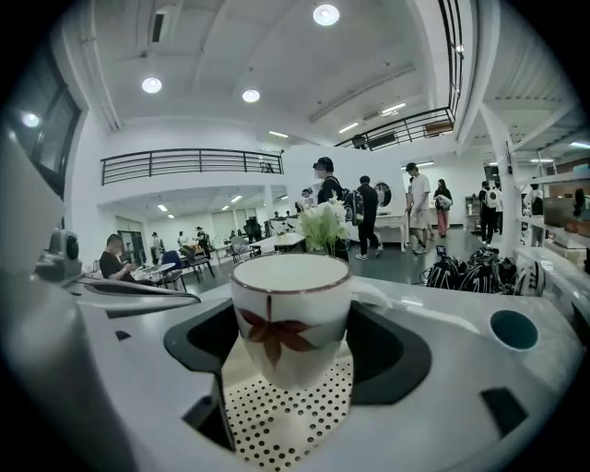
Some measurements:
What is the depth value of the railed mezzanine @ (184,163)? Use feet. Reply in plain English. The range from the camera to the railed mezzanine @ (184,163) is 10.7 feet.
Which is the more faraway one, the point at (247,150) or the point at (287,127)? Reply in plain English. Of the point at (247,150) and the point at (287,127), the one farther from the camera is the point at (287,127).
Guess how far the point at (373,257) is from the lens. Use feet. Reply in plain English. The distance from the camera to the point at (373,257) is 8.1 feet.
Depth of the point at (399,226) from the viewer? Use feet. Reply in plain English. Measured from the camera, the point at (399,226) is 7.9 feet away.
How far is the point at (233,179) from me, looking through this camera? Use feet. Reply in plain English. Seen from the camera, the point at (233,179) lies at a depth of 13.4 feet.
